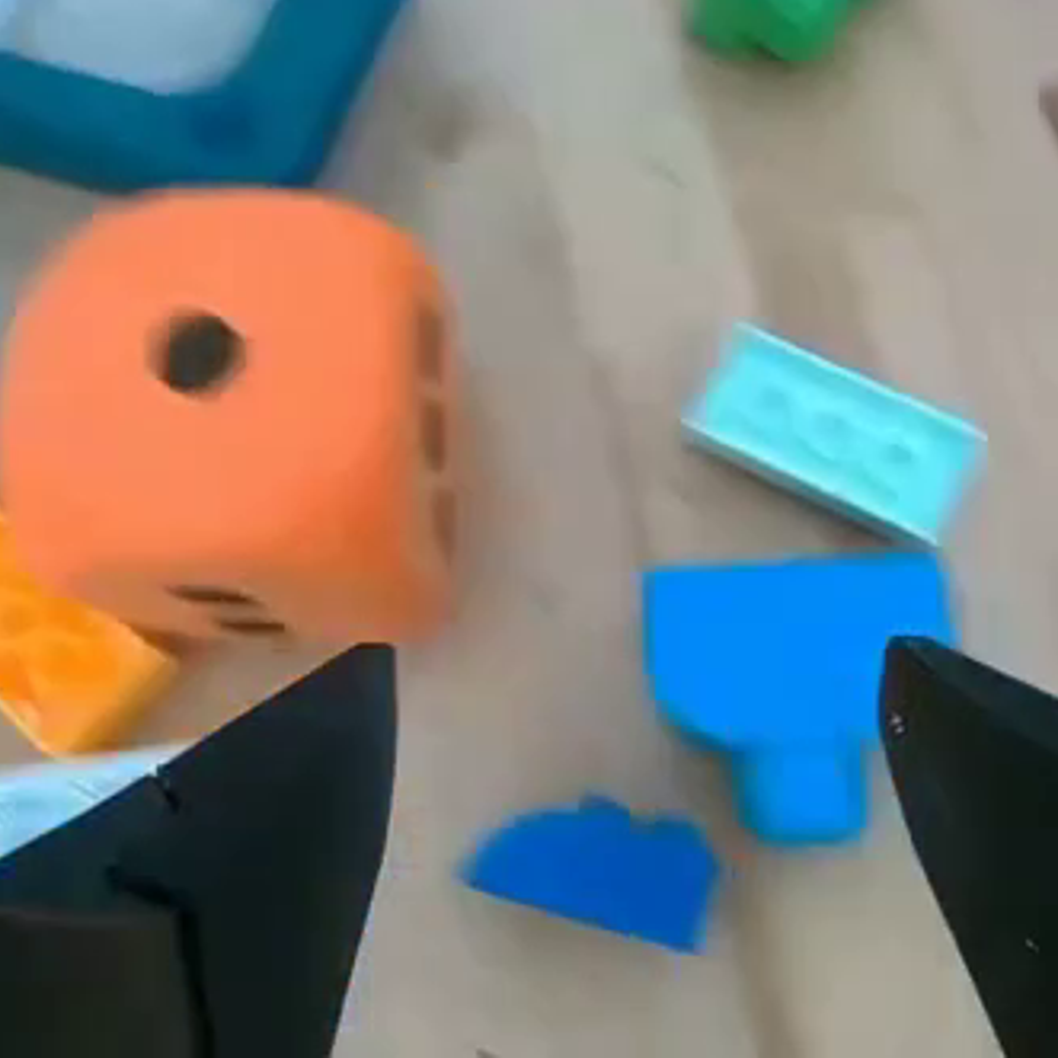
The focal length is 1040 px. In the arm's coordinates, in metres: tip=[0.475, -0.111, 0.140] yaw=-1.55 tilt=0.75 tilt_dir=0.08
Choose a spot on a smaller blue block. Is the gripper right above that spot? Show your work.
Smaller blue block: at (596, 864)
Spot straight below the gripper: (620, 801)
Offset right in the picture ≈ -0.005 m
Offset up in the picture ≈ -0.013 m
Picture right, in the arm's axes = (cos(yaw), sin(yaw)) = (cos(-1.55), sin(-1.55)) = (0.021, -1.000)
Picture up, in the arm's axes = (-sin(yaw), cos(yaw)) = (1.000, 0.021)
Move = offset right · picture right + offset up · picture up = -0.005 · (0.021, -1.000) + (-0.013) · (1.000, 0.021) = (-0.013, 0.005) m
New position = tip + move = (0.475, -0.111) + (-0.013, 0.005) = (0.462, -0.106) m
Distance to move = √((-0.013)² + 0.005²) = 0.014 m
Lined up (within 0.02 m)? 0.014 < 0.02, so yes
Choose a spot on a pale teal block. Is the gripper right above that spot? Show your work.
Pale teal block: at (839, 439)
Spot straight below the gripper: (620, 801)
Offset right in the picture ≈ 0.055 m
Offset up in the picture ≈ 0.085 m
Picture right, in the arm's axes = (cos(yaw), sin(yaw)) = (cos(-1.55), sin(-1.55)) = (0.021, -1.000)
Picture up, in the arm's axes = (-sin(yaw), cos(yaw)) = (1.000, 0.021)
Move = offset right · picture right + offset up · picture up = 0.055 · (0.021, -1.000) + 0.085 · (1.000, 0.021) = (0.086, -0.053) m
New position = tip + move = (0.475, -0.111) + (0.086, -0.053) = (0.561, -0.164) m
Distance to move = √(0.086² + (-0.053)²) = 0.101 m
Lined up (within 0.02 m)? 0.101 ≥ 0.02, so no
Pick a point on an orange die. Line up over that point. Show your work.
Orange die: at (238, 404)
Spot straight below the gripper: (620, 801)
Offset right in the picture ≈ -0.069 m
Offset up in the picture ≈ 0.064 m
Picture right, in the arm's axes = (cos(yaw), sin(yaw)) = (cos(-1.55), sin(-1.55)) = (0.021, -1.000)
Picture up, in the arm's axes = (-sin(yaw), cos(yaw)) = (1.000, 0.021)
Move = offset right · picture right + offset up · picture up = -0.069 · (0.021, -1.000) + 0.064 · (1.000, 0.021) = (0.063, 0.070) m
New position = tip + move = (0.475, -0.111) + (0.063, 0.070) = (0.538, -0.041) m
Distance to move = √(0.063² + 0.070²) = 0.094 m
Lined up already (within 0.02 m)? 0.094 ≥ 0.02, so no
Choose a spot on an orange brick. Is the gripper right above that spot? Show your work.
Orange brick: at (30, 618)
Spot straight below the gripper: (620, 801)
Offset right in the picture ≈ -0.137 m
Offset up in the picture ≈ 0.043 m
Picture right, in the arm's axes = (cos(yaw), sin(yaw)) = (cos(-1.55), sin(-1.55)) = (0.021, -1.000)
Picture up, in the arm's axes = (-sin(yaw), cos(yaw)) = (1.000, 0.021)
Move = offset right · picture right + offset up · picture up = -0.137 · (0.021, -1.000) + 0.043 · (1.000, 0.021) = (0.040, 0.138) m
New position = tip + move = (0.475, -0.111) + (0.040, 0.138) = (0.515, 0.027) m
Distance to move = √(0.040² + 0.138²) = 0.144 m
Lined up (within 0.02 m)? 0.144 ≥ 0.02, so no
